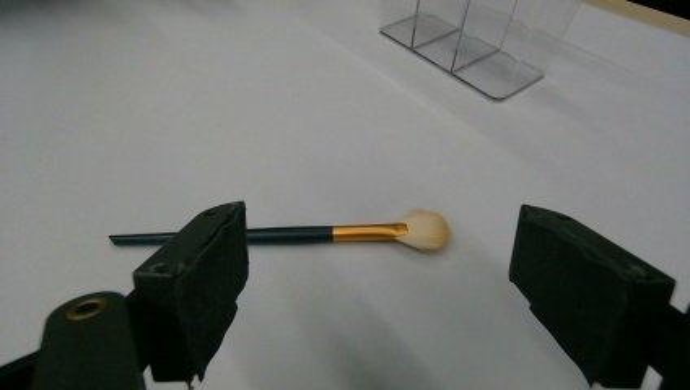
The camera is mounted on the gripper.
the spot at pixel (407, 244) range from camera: 6.5 in
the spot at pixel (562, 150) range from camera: 8.2 in
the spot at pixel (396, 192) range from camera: 7.5 in
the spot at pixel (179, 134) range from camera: 8.8 in
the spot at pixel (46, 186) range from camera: 7.8 in
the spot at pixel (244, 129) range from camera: 8.8 in
